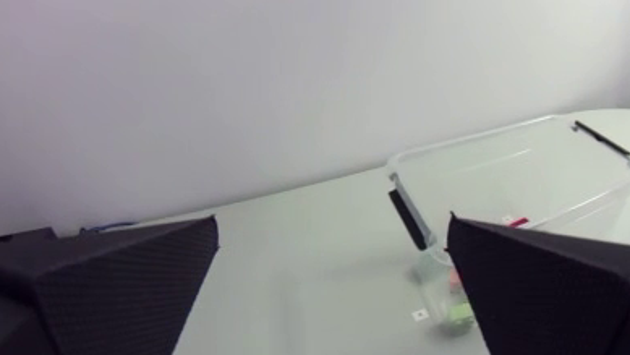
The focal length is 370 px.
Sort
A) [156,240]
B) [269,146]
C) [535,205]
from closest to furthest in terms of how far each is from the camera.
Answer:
1. [156,240]
2. [535,205]
3. [269,146]

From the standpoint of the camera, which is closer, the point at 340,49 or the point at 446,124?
the point at 340,49

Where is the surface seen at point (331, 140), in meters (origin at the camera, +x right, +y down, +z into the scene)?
(0.032, -0.073, 0.722)

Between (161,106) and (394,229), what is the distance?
46.4 cm

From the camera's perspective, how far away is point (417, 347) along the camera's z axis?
395mm

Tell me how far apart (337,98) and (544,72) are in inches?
20.77

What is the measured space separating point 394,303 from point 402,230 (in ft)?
0.487

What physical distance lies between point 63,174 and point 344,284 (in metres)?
0.603

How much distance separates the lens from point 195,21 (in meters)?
0.562

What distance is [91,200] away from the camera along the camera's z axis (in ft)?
2.250

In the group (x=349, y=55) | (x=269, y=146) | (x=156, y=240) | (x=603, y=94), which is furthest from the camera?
(x=603, y=94)

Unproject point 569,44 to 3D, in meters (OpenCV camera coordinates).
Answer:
(0.639, -0.314, 0.715)

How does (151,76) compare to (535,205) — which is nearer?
(535,205)

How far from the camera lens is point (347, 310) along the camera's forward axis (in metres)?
0.468

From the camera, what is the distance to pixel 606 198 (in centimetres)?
28.8

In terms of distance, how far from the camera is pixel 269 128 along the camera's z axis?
687mm

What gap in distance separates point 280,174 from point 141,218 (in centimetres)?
32.0

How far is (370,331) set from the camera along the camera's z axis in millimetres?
431

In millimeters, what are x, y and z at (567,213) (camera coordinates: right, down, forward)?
(236, 41, 287)

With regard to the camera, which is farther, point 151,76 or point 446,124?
point 446,124

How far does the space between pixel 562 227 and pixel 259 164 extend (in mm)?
552

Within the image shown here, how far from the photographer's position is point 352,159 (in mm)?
753

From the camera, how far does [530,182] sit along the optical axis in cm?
47.3
